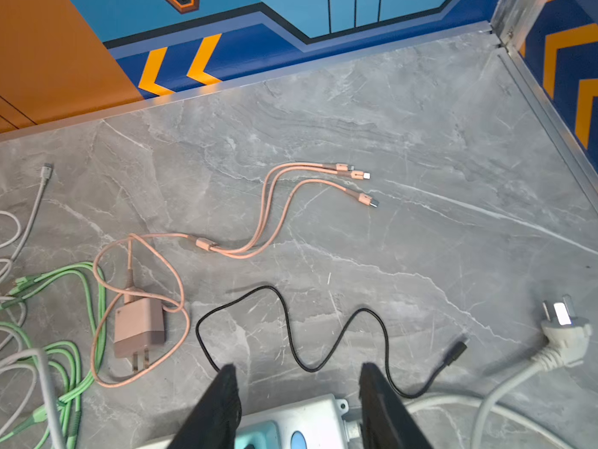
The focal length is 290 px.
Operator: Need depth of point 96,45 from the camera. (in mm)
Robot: Approx. 400 mm
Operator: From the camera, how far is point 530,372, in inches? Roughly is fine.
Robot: Approx. 9 in
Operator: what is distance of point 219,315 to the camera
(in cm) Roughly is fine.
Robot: Approx. 31 cm
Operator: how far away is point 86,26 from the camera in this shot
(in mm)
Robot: Approx. 378 mm
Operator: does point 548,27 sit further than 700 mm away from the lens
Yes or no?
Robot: No
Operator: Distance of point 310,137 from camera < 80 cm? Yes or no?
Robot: Yes
